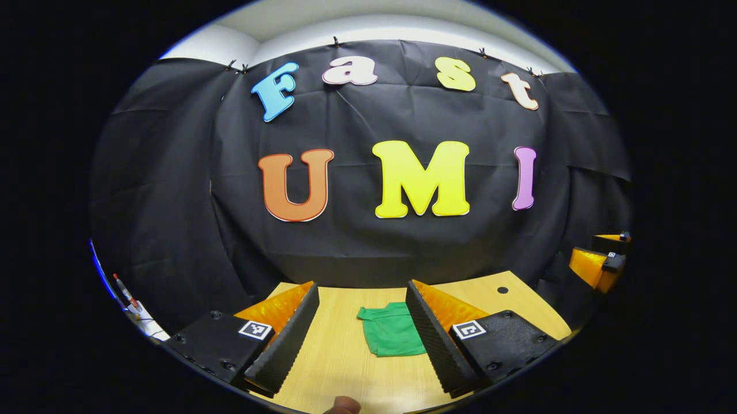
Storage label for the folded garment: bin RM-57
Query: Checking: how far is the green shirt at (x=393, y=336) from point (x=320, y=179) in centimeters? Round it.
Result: 60
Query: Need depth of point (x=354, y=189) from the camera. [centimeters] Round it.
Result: 60
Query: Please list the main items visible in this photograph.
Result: Gripper fingers, green fabric, wooden table, black curtain, colourful letters
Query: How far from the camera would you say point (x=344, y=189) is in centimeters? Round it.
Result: 60
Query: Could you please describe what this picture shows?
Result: A fisheye view shows an open two-fingered gripper above a light wooden table with a piece of green fabric on it, facing a black curtain decorated with colourful letters.
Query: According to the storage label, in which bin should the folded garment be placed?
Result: The folded garment should be placed in bin RM-57.
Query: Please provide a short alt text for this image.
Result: A gripper reaches towards green fabric on a wooden table before a black curtain bearing colourful letters.
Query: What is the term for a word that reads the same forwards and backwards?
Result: Such a word is called a palindrome.
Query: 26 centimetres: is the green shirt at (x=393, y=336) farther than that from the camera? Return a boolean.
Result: true
